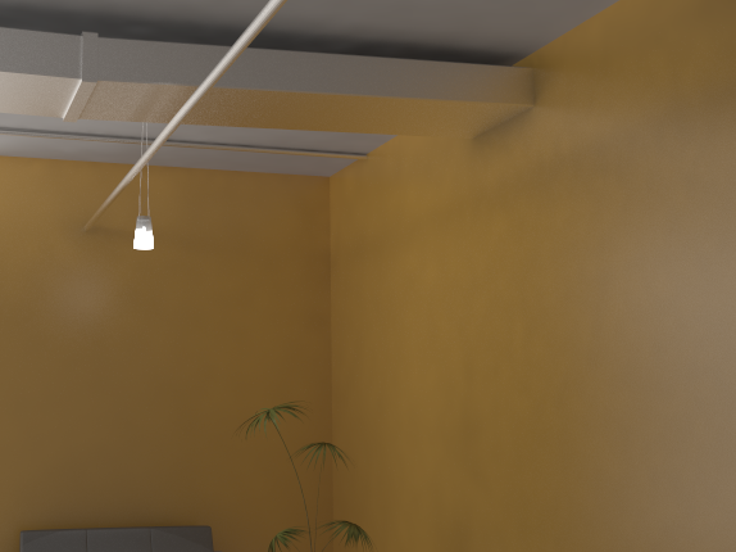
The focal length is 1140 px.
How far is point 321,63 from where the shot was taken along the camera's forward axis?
7989mm

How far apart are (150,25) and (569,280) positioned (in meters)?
3.40

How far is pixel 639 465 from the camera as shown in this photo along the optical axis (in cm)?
725

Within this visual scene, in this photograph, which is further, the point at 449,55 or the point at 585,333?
the point at 449,55

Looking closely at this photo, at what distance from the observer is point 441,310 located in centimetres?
992

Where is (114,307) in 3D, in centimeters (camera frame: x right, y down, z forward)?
(-262, 32, 1158)

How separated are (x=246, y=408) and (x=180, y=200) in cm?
232

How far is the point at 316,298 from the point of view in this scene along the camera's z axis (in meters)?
12.4

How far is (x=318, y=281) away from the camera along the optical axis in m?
12.5

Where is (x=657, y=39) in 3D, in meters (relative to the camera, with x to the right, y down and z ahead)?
(1.77, -1.46, 7.26)

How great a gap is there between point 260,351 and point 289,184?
1.87 m

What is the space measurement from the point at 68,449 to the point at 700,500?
21.9 ft

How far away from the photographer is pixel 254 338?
12101mm

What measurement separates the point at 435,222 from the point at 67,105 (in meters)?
3.56

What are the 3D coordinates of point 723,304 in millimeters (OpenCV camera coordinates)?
(1980, 163, 6594)

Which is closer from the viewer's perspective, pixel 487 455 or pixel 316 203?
pixel 487 455

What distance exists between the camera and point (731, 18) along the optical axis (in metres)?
6.63

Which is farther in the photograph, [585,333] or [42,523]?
[42,523]

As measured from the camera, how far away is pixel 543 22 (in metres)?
8.01

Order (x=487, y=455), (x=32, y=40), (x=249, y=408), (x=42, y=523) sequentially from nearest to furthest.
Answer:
1. (x=32, y=40)
2. (x=487, y=455)
3. (x=42, y=523)
4. (x=249, y=408)

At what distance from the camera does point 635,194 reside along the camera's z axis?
7400mm

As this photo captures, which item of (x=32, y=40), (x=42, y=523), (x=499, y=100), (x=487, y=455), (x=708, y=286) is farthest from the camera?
(x=42, y=523)

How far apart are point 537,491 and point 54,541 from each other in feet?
16.1
